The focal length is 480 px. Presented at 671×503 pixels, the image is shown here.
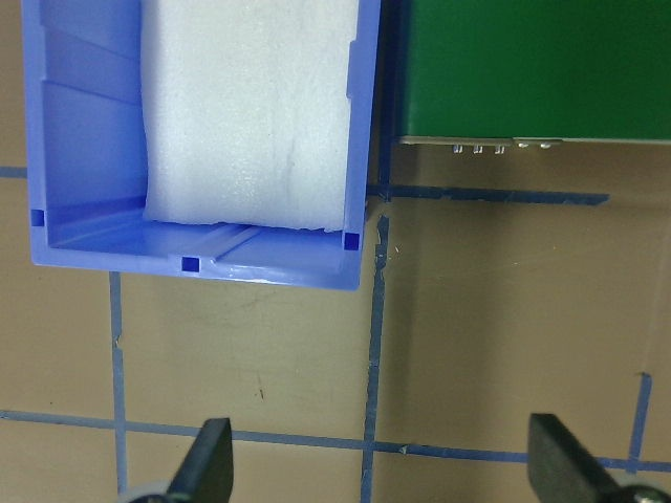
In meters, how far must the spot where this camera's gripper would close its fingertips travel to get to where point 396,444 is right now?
0.313

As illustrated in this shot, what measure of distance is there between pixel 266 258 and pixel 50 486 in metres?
0.371

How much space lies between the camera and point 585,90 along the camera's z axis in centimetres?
32.4

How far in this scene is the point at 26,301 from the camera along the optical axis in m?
0.443

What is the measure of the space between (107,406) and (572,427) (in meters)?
0.429

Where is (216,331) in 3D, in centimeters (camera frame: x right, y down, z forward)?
(-11.1, 7.3, 43.6)

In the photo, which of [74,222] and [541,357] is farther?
[541,357]

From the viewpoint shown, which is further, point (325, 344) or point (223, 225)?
point (325, 344)

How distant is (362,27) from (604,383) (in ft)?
1.171

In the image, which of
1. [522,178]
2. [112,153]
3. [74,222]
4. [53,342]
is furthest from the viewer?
[53,342]

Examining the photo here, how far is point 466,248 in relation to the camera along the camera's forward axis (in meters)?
0.407

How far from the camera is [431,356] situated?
42.8 centimetres

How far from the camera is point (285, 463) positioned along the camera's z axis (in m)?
0.459

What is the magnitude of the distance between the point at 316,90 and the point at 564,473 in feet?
1.065

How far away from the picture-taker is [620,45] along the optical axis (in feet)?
1.045

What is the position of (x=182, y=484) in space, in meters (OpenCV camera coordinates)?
(-0.036, 0.054, 0.111)

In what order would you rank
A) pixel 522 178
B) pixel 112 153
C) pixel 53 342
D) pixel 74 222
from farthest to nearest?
pixel 53 342, pixel 522 178, pixel 112 153, pixel 74 222

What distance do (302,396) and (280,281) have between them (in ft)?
0.602

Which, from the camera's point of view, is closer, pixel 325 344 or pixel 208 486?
pixel 208 486

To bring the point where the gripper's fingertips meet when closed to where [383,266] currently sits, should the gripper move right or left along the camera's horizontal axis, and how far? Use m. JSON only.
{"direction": "right", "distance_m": 0.025}

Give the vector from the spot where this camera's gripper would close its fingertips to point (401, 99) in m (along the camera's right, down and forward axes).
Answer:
(0.031, -0.166, 0.182)

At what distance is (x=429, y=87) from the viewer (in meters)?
0.333

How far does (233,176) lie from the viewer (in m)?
0.396

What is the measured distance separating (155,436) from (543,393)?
36.1cm

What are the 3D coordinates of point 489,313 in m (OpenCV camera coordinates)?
(0.128, 0.054, 0.416)

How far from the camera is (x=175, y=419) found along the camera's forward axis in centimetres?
45.7

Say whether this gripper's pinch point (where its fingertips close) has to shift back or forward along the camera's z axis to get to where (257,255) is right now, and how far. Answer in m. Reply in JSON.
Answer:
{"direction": "forward", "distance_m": 0.166}
